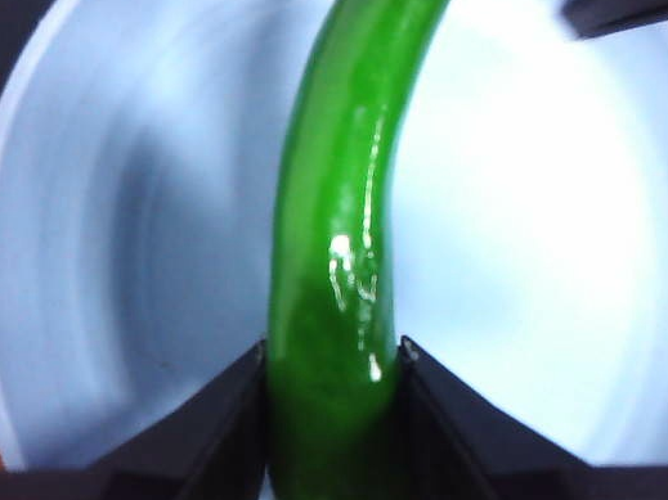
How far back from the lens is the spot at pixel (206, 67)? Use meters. Estimated at 0.183 m.
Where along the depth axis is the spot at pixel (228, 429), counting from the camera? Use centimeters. Depth: 9.3 cm.
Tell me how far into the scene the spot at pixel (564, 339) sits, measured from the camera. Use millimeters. Close to 199 mm.
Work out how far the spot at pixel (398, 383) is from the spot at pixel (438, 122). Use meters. My estimate is 0.113 m.
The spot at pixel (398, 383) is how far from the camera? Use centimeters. It's about 11.7 cm away.
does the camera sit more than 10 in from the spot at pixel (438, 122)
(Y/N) N
